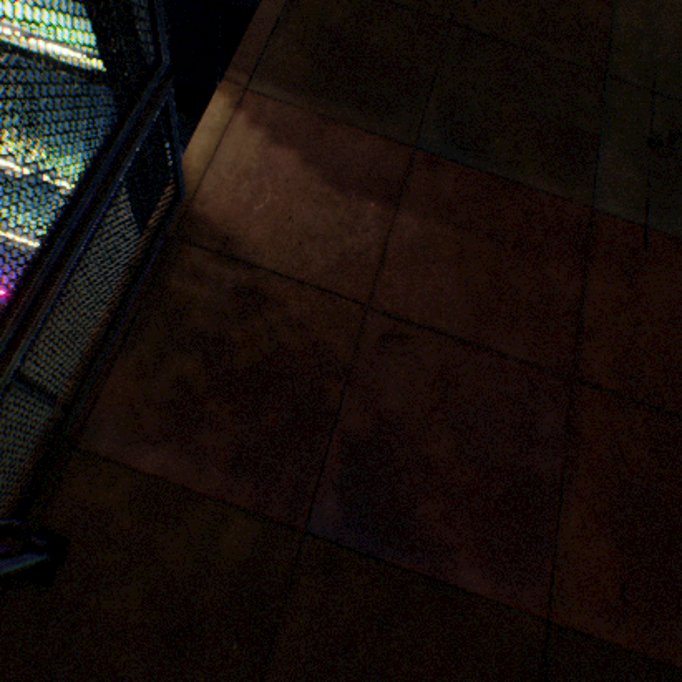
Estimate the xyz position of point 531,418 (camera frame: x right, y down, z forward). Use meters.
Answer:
(1.28, 0.50, 3.86)

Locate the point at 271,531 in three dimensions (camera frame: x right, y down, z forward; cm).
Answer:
(-43, 112, 331)

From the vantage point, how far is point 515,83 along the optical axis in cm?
471

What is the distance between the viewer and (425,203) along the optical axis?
13.7 ft

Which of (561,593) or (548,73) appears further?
(548,73)

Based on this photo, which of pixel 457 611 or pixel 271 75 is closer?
pixel 457 611

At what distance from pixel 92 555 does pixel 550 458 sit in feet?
9.58

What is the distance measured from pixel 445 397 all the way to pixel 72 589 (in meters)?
2.53

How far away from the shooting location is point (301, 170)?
13.2 ft

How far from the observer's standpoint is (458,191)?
14.0 feet

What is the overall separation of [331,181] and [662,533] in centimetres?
326

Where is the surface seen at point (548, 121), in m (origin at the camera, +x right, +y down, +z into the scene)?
(1.81, -1.94, 4.66)

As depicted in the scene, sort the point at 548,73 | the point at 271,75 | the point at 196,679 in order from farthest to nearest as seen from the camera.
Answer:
1. the point at 548,73
2. the point at 271,75
3. the point at 196,679

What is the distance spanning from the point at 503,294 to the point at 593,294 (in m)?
0.72

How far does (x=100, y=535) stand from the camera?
122 inches

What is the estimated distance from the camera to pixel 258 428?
11.3 ft

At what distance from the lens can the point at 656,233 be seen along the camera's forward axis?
453cm

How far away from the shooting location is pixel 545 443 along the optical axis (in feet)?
12.6

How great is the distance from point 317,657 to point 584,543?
180cm

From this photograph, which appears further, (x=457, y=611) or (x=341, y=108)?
(x=341, y=108)

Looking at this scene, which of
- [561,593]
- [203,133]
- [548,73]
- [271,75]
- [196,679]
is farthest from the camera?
[548,73]

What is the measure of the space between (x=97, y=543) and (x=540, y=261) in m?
3.62

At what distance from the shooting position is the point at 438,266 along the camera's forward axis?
159 inches
